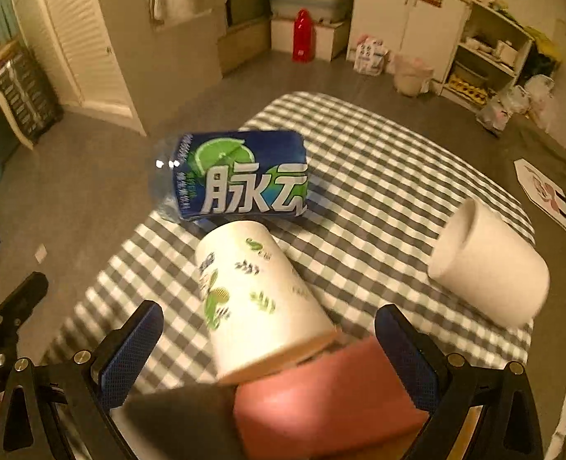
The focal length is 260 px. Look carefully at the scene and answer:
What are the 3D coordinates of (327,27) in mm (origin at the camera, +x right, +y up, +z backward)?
(307, 1304, -1245)

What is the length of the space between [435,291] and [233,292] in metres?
0.163

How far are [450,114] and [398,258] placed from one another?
158.6cm

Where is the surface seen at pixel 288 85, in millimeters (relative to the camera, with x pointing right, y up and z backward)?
(38, 796, -1246)

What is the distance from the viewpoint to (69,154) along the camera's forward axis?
3.253 ft

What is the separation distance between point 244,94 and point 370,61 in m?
0.854

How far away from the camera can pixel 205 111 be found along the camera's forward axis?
110.6cm

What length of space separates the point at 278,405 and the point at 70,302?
913mm

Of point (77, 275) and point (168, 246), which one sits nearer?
point (168, 246)

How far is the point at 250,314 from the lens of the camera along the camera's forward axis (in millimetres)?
106

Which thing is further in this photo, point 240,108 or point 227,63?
point 227,63

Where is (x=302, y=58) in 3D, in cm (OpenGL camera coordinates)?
(14.6, 113.8, -142.0)

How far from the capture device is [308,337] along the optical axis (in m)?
0.102

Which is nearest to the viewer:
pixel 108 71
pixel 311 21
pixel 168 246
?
pixel 168 246

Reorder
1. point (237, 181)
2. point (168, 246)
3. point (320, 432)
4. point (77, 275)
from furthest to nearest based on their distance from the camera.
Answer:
point (77, 275) → point (168, 246) → point (237, 181) → point (320, 432)

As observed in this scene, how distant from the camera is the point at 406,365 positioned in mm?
75

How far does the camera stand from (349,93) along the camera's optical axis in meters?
1.230

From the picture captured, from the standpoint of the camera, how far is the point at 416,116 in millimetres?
1158

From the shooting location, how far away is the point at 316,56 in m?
1.463

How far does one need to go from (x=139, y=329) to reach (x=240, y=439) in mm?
72

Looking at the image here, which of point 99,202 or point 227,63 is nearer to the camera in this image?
point 99,202

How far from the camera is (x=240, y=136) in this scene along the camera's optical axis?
16.5 centimetres

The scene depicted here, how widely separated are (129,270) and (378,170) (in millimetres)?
247
